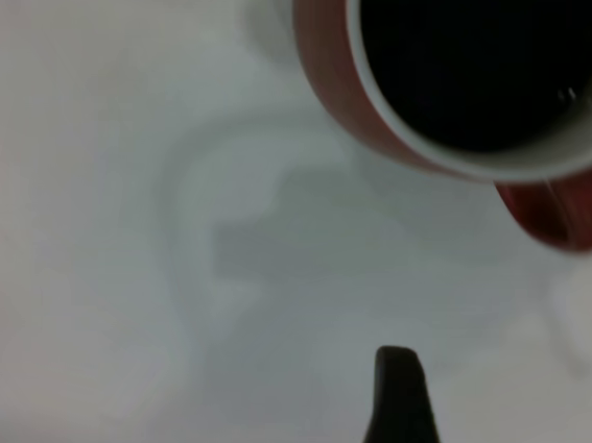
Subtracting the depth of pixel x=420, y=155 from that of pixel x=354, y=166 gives 3.5 inches.
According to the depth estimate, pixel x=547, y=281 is 10.6 inches from the camera.
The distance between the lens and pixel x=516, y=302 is 10.7 inches.
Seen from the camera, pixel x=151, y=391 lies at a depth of 10.6 inches.
